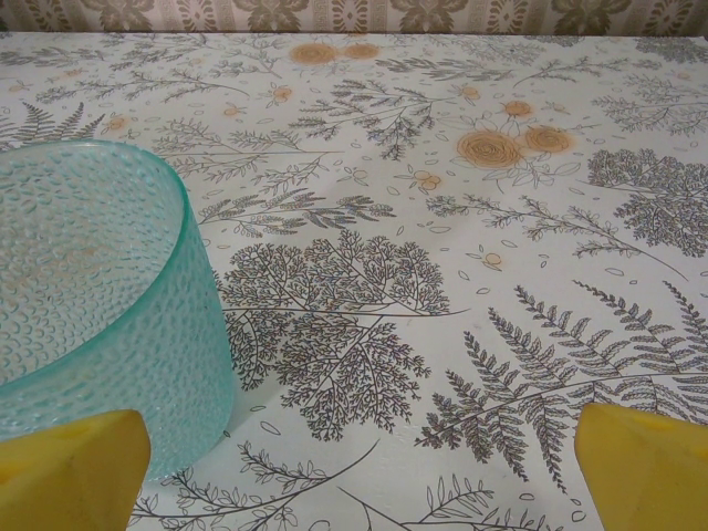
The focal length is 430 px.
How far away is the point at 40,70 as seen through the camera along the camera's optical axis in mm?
349

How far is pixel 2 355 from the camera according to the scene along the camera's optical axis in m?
0.134

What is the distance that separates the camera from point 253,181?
25.8 cm

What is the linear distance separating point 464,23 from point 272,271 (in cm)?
31.6

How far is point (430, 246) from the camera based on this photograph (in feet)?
0.736

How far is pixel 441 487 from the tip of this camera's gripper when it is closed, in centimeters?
7.8

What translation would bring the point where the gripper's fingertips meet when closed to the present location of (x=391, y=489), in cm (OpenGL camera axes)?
(1.1, -4.3, -5.8)

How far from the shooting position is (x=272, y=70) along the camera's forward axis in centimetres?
34.5

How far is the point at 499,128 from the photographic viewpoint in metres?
0.292

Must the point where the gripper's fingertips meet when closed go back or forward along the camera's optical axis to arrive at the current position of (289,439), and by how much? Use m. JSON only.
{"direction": "forward", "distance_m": 0.069}

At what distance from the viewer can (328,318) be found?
0.197 meters

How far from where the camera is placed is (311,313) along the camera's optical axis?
0.650ft

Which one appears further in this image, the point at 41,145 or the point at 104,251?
the point at 104,251

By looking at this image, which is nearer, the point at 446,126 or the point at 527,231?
the point at 527,231

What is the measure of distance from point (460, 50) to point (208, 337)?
1.129ft

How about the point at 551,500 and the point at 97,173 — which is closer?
the point at 97,173

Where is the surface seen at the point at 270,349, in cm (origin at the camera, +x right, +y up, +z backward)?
(-3.8, -3.6, -18.7)

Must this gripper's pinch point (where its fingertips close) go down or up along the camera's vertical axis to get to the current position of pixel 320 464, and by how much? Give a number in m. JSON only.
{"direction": "down", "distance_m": 0.037}

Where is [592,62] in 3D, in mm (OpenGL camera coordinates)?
(192, 166, -349)

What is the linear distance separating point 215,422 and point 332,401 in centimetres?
4.6

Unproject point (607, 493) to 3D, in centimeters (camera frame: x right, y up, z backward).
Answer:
(4.9, -4.5, -8.3)

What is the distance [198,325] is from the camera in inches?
4.28

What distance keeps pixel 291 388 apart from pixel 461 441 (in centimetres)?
6.9

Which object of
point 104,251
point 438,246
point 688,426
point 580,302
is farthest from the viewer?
point 438,246

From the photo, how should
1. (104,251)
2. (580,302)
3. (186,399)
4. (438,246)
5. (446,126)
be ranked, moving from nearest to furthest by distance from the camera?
(186,399)
(104,251)
(580,302)
(438,246)
(446,126)

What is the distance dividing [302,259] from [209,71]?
21.9 centimetres

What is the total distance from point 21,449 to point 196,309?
0.042m
